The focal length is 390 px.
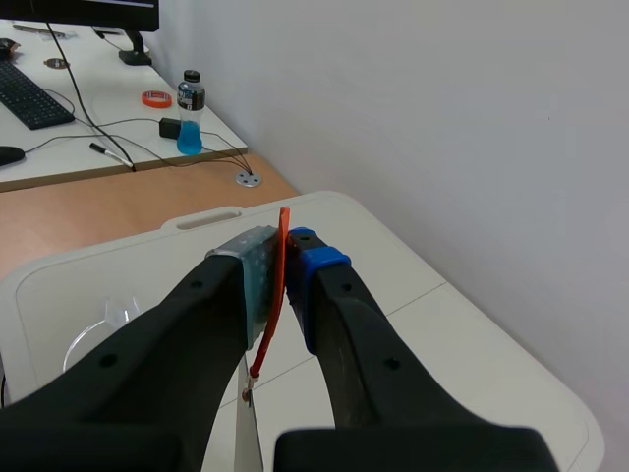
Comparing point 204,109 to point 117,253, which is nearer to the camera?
point 117,253

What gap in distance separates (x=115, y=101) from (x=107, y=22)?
241 mm

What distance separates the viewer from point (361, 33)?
75.5cm

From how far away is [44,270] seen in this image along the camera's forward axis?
44.7 cm

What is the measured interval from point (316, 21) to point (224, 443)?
2.676 feet

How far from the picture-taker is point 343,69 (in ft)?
2.670

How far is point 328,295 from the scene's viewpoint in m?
0.087

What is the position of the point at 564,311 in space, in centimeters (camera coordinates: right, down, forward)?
(39.2, 12.4, 61.1)

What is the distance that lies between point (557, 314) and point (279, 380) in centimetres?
47.4

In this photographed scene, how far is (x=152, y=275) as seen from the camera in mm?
483

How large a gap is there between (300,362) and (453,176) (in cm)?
44.0

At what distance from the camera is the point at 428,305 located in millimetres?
568

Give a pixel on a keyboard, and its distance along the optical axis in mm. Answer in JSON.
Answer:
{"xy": [35, 93], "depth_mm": 1080}

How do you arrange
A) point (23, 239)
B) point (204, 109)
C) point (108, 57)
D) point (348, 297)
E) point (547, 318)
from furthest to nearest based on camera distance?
1. point (108, 57)
2. point (204, 109)
3. point (23, 239)
4. point (547, 318)
5. point (348, 297)

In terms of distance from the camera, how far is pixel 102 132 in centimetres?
103.6

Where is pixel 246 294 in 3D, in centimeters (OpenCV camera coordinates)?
(-2.0, 1.6, 10.4)

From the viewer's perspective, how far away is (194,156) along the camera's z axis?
3.502ft

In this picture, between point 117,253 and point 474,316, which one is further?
point 474,316
